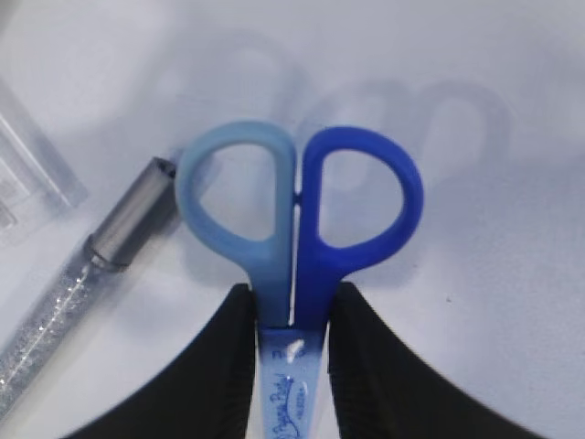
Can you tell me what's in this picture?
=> A pair of blue-handled scissors is between dark gripper fingers above a pale surface, with a sparkly silver tube and a clear plastic item at the left.
What's the distance to the silver glue at [92, 275] from the camera position in centimetres?
=> 12.7
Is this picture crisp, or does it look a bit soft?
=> A bit soft and blurry.
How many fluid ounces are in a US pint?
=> 16 US fluid ounces.
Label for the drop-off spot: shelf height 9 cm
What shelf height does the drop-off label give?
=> The label gives a shelf height of 9 cm.
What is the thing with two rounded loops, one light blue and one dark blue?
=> It is a pair of scissors.
